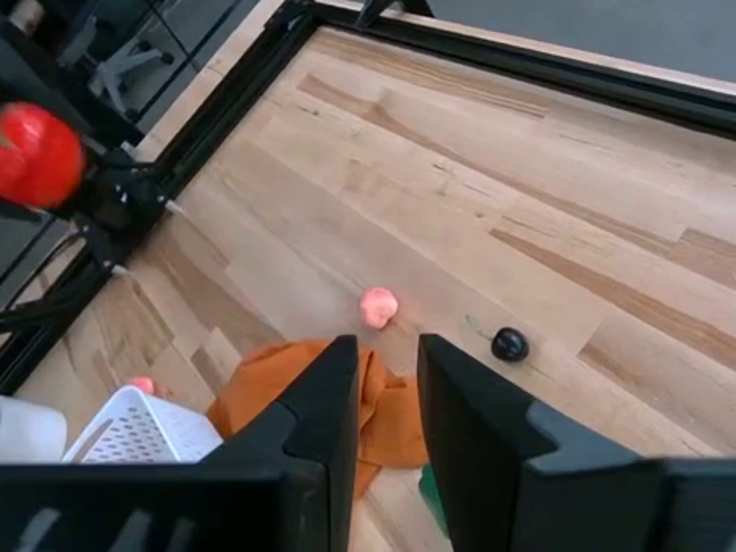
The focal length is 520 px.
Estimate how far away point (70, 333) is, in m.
0.665
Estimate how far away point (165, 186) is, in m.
0.679
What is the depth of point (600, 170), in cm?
39.2
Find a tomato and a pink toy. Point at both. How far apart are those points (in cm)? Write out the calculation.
Tomato: pixel (29, 149), depth: about 27.1 cm
Pink toy: pixel (378, 303), depth: about 41.8 cm
Offset across the image: about 21.6 cm
Depth offset = 41.8 - 27.1 = 14.7 cm
Total distance = sqrt(offset across the image^2 + depth offset^2) = sqrt(21.6^2 + 14.7^2) = 26.1 cm
